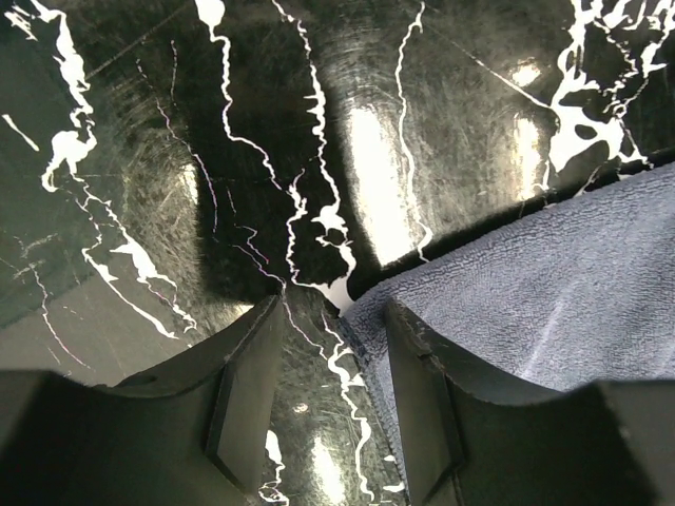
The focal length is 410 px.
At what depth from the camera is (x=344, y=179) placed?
0.14 metres

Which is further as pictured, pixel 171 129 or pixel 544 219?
pixel 544 219

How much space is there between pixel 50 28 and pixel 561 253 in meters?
0.18

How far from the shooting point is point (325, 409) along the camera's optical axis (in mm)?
180

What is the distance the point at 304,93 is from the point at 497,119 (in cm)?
6.4

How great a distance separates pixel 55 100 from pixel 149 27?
0.03 metres

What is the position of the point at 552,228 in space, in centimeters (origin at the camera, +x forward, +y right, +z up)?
(15.0, 7.8, 1.1)

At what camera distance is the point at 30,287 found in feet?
0.44

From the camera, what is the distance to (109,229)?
0.13m

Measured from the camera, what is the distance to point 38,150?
11.8 cm

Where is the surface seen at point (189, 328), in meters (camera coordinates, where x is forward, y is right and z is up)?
(0.151, -0.055, -0.026)

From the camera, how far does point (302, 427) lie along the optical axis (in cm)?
18.2

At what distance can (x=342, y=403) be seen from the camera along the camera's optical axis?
179 mm

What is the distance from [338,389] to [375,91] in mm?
119

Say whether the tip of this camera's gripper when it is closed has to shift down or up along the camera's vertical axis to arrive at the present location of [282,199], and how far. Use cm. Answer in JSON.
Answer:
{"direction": "up", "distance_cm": 3.8}

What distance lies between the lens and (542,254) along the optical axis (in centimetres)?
15.4

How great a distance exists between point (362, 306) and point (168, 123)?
9.0 centimetres

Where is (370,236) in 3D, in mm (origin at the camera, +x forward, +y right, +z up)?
(146, 11, 7)

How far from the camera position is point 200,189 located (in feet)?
0.43

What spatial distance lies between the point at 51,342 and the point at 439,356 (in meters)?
0.14

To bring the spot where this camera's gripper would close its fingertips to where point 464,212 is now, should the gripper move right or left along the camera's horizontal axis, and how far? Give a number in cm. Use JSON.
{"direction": "right", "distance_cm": 4.7}

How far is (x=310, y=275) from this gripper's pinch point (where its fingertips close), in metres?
0.01

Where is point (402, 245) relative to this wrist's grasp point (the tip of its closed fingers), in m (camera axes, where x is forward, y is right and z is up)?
(0.001, 0.025, 0.024)

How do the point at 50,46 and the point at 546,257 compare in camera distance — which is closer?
the point at 50,46
